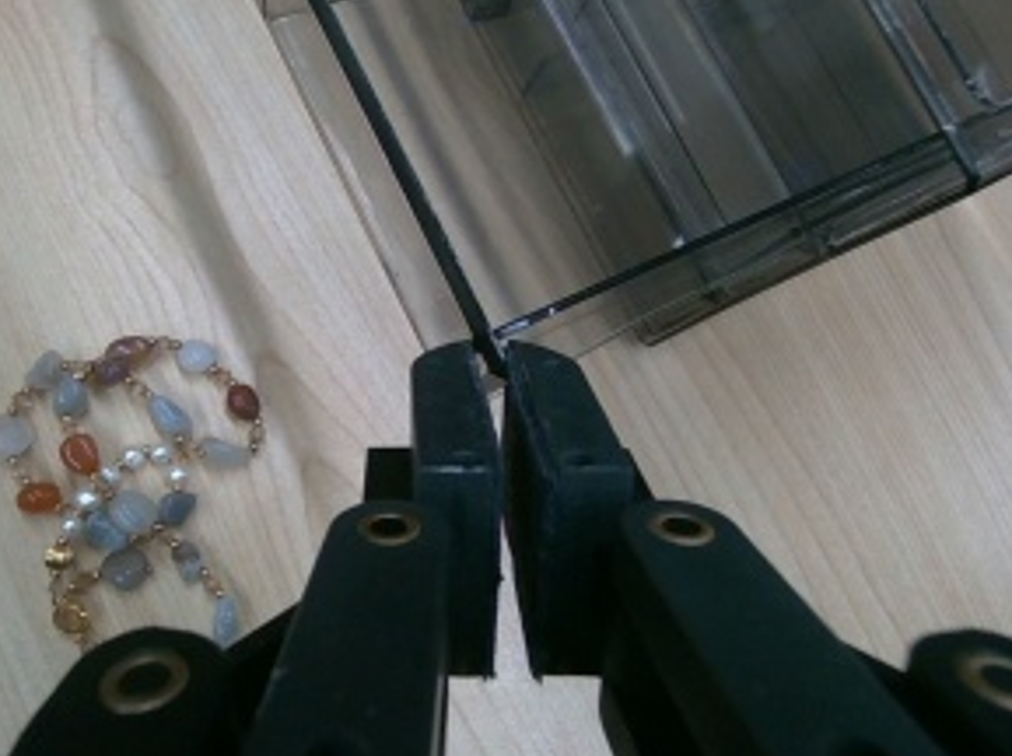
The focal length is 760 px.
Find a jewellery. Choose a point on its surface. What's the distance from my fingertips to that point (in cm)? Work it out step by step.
Where the fingertips would meet: pixel (482, 400), depth ≈ 11.2 cm
Jewellery: pixel (110, 516), depth ≈ 17.2 cm
Forward = object depth − fingertip depth = 17.2 − 11.2 = 6.0 cm
Right of the fingertips ≈ -7.9 cm
Down from the fingertips ≈ 3.0 cm
Distance = √(forward² + right² + down²) = √(6.0² + (-7.9)² + 3.0²) = 10.4 cm
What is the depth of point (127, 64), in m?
0.202
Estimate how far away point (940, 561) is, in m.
0.222
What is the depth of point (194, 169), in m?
0.200
